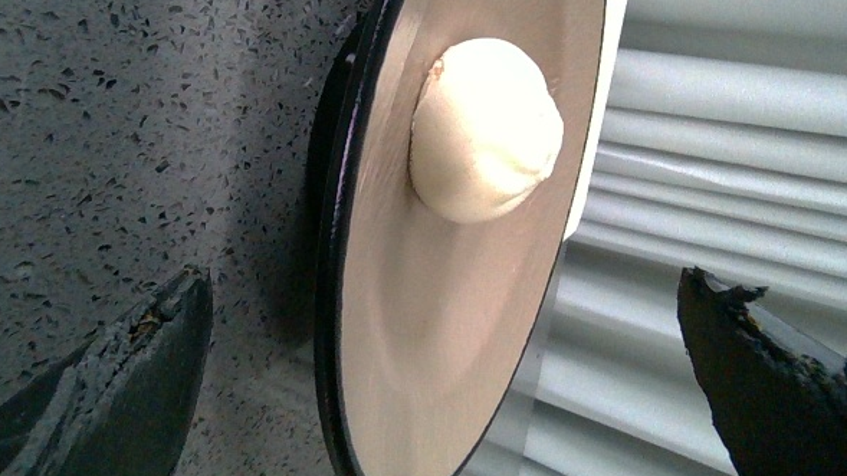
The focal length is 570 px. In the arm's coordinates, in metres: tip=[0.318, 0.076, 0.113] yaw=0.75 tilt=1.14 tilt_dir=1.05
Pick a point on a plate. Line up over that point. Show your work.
Plate: pixel (416, 330)
Going straight down, the gripper lands at: (164, 222)
Error right in the picture ≈ 0.085 m
Error up in the picture ≈ -0.066 m
Picture right, in the arm's axes = (cos(yaw), sin(yaw)) = (cos(0.75), sin(0.75)) = (0.732, 0.682)
Picture up, in the arm's axes = (-sin(yaw), cos(yaw)) = (-0.682, 0.732)
Move = error right × picture right + error up × picture up = 0.085 × (0.732, 0.682) + (-0.066) × (-0.682, 0.732) = (0.107, 0.010) m
Target = tip + move = (0.318, 0.076) + (0.107, 0.010) = (0.425, 0.086) m
Length of the move = √(0.107² + 0.010²) = 0.107 m
Lined up already (within 0.02 m)? 0.107 ≥ 0.02, so no
